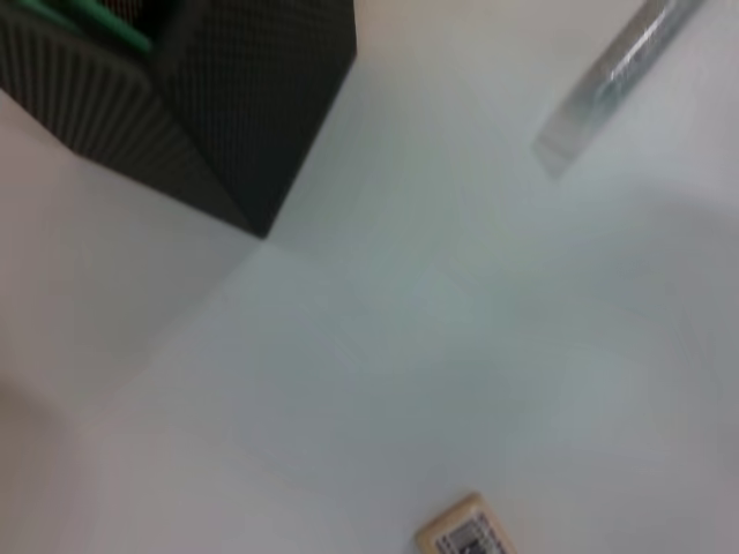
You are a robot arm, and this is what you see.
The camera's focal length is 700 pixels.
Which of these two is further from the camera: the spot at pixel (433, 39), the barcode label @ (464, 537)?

spot at pixel (433, 39)

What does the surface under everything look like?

Smooth, pale and slightly shiny

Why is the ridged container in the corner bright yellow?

It isn't yellow; it's black

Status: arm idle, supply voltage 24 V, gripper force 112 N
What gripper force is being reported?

112 N

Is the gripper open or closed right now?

Can't tell; the gripper isn't clearly visible

